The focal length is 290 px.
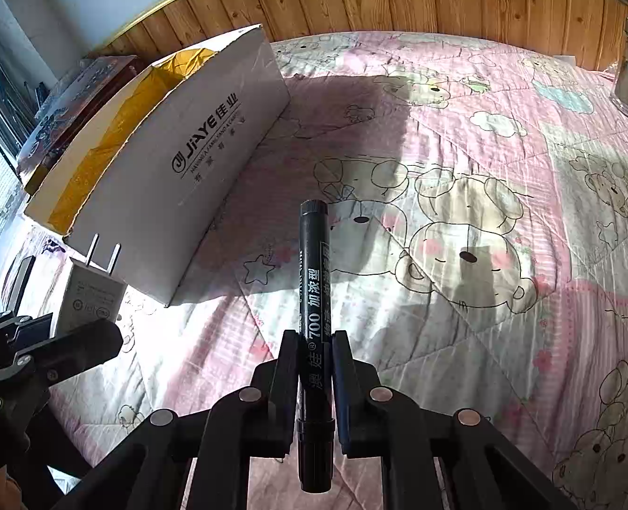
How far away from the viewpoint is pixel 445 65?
32.7 centimetres

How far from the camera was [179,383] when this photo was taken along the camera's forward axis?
7.52 inches

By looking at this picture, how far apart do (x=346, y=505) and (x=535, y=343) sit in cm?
15.9

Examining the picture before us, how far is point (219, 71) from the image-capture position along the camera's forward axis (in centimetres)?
21.7

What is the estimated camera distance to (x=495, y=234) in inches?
7.39

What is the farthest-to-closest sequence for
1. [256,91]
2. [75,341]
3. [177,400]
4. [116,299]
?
[256,91] > [177,400] > [116,299] > [75,341]

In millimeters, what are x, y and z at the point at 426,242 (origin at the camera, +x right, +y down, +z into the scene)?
(82, -10, 202)

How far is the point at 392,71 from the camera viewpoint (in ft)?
1.104

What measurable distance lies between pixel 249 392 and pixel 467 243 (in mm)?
181

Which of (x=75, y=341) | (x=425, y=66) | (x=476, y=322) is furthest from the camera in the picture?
(x=425, y=66)

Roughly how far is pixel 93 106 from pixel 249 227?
2.093ft

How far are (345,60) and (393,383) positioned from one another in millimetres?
451

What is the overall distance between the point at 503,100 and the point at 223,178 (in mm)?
345

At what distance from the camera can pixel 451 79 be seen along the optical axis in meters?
0.307

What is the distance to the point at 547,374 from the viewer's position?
0.426ft

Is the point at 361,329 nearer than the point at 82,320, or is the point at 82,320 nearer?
the point at 82,320

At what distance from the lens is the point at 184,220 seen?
0.232 m

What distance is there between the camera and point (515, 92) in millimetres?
270

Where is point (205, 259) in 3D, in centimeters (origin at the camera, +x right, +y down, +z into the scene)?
(-9.7, 0.4, 24.7)

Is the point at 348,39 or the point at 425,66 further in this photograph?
the point at 348,39

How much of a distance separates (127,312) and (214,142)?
0.615 ft

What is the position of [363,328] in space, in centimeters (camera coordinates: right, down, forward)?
(3.2, 4.8, 18.2)

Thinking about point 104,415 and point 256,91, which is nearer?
point 104,415
